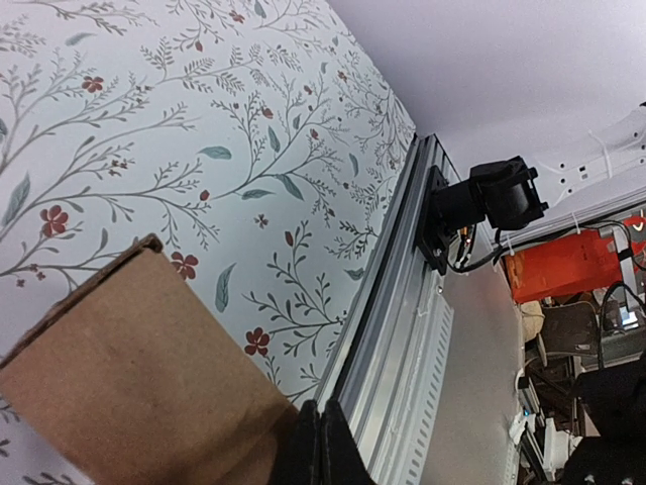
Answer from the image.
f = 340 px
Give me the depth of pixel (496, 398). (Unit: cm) 48.3
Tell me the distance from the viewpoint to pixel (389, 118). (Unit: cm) 46.6
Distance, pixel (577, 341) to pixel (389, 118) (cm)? 216.9
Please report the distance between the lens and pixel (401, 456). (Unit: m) 0.256
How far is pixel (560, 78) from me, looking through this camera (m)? 0.454
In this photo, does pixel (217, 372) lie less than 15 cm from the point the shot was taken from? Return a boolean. True
